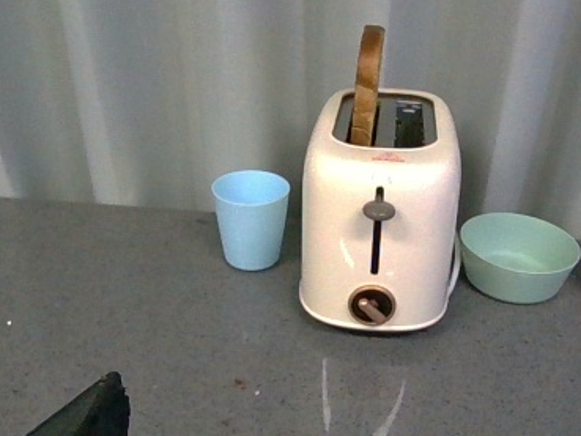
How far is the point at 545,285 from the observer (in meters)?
0.58

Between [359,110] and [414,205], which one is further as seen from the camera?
[359,110]

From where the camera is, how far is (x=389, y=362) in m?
0.52

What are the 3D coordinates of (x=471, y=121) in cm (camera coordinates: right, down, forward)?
(19.9, -10.5, 68.7)

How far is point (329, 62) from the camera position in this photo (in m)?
0.68

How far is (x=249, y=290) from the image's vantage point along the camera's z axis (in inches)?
24.17

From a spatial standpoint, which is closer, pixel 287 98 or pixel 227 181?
pixel 227 181

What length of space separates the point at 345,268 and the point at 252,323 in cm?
11.3

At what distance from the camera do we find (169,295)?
0.61m

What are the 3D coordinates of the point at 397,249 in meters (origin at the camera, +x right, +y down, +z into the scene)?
(0.084, 0.025, 0.489)

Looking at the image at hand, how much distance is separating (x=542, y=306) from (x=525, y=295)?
0.92 inches

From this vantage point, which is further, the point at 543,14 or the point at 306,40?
the point at 306,40

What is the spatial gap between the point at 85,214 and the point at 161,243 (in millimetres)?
123

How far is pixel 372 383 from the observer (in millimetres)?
495

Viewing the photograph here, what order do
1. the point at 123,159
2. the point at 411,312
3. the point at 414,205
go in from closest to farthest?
1. the point at 414,205
2. the point at 411,312
3. the point at 123,159

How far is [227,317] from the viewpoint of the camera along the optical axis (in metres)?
0.57

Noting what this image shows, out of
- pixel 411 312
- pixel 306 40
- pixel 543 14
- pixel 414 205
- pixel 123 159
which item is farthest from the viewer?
pixel 123 159

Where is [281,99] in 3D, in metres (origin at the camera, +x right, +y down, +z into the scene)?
(-0.010, -0.129, 0.707)

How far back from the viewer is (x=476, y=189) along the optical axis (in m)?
0.71

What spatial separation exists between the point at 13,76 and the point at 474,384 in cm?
59.9

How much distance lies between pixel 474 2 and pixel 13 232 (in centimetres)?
55.3

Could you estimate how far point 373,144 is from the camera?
54.1cm
